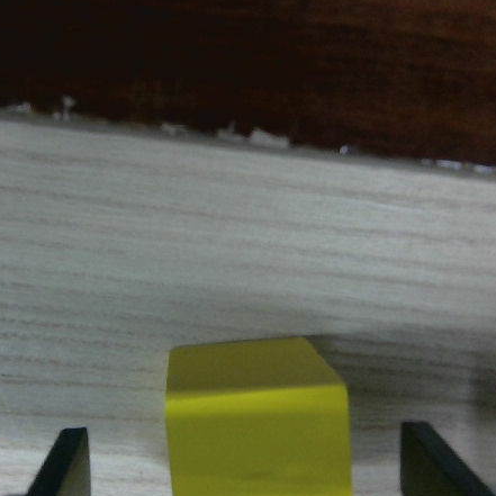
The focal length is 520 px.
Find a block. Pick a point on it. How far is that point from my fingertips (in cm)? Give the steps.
Where the fingertips would meet: pixel (241, 437), depth ≈ 16.0 cm
Block: pixel (256, 408), depth ≈ 14.6 cm
Forward = object depth - fingertip depth = 14.6 - 16.0 = -1.4 cm
Right of the fingertips ≈ 0.3 cm
Down from the fingertips ≈ -1.3 cm
Total distance = √(forward² + right² + down²) = √((-1.4)² + 0.3² + (-1.3)²) = 1.9 cm
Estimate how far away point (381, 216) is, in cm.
18.6
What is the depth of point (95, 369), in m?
0.188
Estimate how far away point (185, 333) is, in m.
0.188
